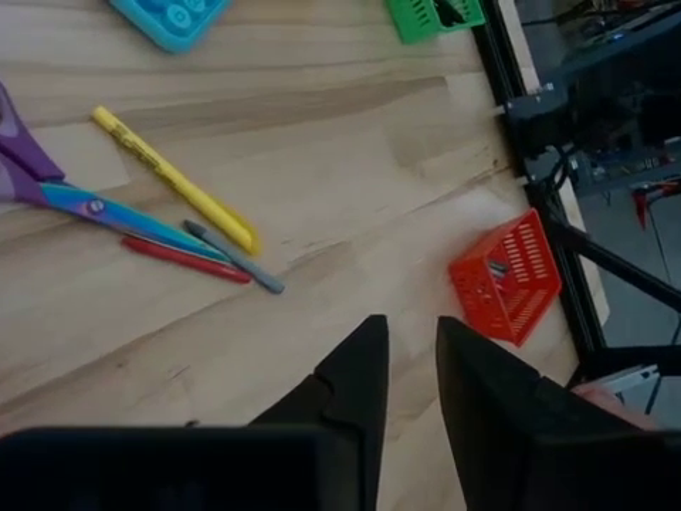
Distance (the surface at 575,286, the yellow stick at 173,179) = 63 centimetres
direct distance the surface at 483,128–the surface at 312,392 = 62 centimetres
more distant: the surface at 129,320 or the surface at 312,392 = the surface at 129,320
